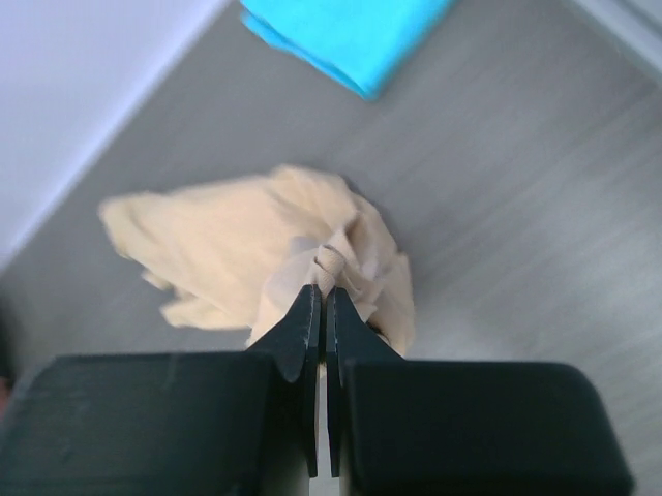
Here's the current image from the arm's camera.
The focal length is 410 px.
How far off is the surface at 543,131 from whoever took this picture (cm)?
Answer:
33.3
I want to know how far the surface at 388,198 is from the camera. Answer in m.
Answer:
0.386
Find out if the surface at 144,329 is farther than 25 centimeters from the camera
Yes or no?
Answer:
Yes.
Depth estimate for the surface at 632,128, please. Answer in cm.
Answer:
30.6
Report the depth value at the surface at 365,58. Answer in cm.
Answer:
37.4
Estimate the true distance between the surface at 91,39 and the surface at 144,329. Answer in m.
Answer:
0.353
